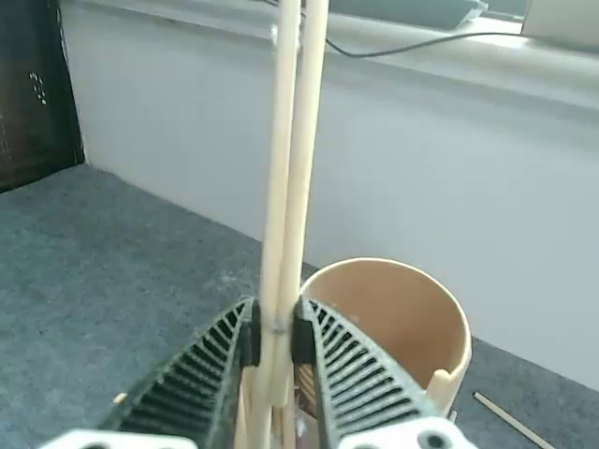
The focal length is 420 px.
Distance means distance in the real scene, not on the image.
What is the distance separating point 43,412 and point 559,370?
440mm

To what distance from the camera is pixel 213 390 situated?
8.9 centimetres

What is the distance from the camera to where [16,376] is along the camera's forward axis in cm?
33.6

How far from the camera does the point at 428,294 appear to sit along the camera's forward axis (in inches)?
7.59

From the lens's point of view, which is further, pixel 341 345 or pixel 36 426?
pixel 36 426

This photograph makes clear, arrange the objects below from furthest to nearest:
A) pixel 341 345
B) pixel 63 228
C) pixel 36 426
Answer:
pixel 63 228 > pixel 36 426 > pixel 341 345

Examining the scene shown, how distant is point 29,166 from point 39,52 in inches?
6.03

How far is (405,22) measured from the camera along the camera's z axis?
32.3 centimetres

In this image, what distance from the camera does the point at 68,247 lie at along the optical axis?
47.7 cm

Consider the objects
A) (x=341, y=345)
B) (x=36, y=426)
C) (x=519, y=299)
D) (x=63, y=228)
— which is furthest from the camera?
(x=63, y=228)

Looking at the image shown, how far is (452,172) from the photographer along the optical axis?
37.0 centimetres

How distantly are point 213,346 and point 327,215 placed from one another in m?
0.363

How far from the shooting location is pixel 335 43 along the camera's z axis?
0.352 meters

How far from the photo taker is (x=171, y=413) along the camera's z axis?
8.2 centimetres

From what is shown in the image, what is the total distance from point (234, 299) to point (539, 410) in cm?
29.5

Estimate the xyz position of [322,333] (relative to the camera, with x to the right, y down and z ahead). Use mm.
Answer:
(3, 28, 109)

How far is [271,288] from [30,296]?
0.391m

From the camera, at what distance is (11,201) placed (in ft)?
1.782

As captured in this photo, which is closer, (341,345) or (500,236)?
(341,345)

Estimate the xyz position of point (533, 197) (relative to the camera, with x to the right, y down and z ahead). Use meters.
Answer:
(0.181, -0.022, 0.346)

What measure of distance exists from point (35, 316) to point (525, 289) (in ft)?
1.473

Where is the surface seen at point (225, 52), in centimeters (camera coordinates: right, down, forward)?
(-8.9, -17.8, 43.7)

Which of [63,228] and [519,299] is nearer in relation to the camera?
[519,299]
